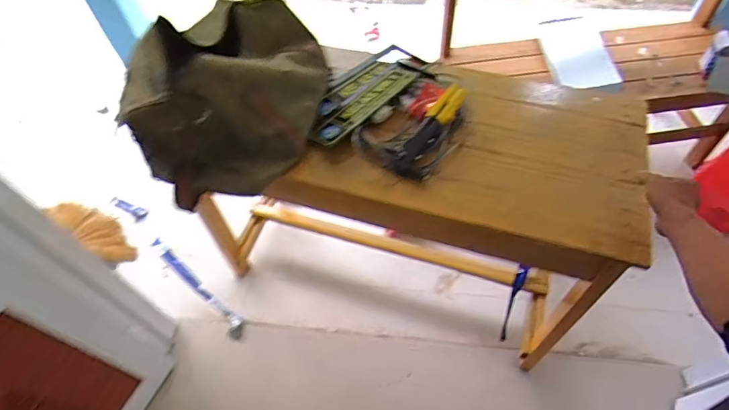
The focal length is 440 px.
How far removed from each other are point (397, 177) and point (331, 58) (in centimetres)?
39.8

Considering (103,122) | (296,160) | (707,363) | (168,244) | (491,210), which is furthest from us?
(103,122)

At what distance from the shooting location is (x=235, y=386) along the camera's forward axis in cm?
139.9

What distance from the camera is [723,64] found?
58.59 inches

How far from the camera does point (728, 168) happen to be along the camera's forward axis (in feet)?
5.21

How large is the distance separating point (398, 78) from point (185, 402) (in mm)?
1148

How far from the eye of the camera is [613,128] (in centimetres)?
99.4

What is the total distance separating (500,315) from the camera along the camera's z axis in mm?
1524

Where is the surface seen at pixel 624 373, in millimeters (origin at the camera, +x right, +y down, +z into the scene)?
(799, 517, 1345)

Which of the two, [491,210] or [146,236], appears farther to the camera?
[146,236]

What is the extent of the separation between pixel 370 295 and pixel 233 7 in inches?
40.56

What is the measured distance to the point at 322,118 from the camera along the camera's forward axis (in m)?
0.99

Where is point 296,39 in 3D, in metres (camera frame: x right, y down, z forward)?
(-0.153, -0.371, 0.981)

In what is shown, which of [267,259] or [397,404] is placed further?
[267,259]

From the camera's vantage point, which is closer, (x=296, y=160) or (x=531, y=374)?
(x=296, y=160)

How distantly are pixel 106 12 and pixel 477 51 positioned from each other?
166.2 centimetres

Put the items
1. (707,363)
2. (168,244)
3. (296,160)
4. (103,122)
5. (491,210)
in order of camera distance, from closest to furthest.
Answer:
(491,210) < (296,160) < (707,363) < (168,244) < (103,122)

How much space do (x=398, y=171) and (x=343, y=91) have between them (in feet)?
0.96

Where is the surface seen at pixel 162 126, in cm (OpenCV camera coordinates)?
(-39.1, -15.3, 84.9)

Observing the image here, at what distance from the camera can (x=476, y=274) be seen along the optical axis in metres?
1.42

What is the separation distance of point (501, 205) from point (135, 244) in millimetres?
1421

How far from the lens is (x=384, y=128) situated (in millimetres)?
987

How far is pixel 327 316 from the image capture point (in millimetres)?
1498
